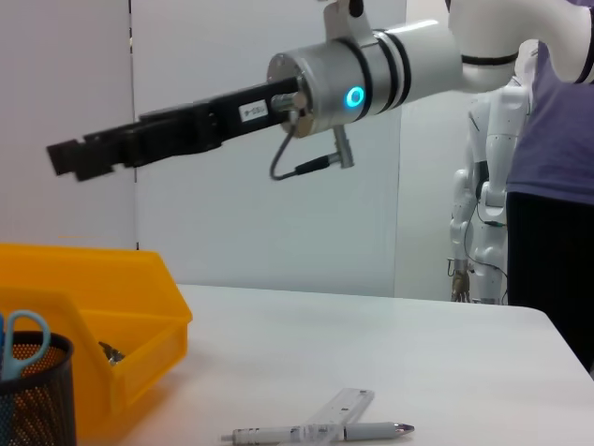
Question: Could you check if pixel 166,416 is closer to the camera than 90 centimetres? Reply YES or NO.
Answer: YES

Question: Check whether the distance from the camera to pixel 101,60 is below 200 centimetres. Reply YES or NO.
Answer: YES

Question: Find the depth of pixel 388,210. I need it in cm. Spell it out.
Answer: eighty-two centimetres

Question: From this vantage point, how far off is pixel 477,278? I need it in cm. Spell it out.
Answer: two hundred centimetres

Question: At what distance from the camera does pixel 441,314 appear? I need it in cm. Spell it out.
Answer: seventy-four centimetres

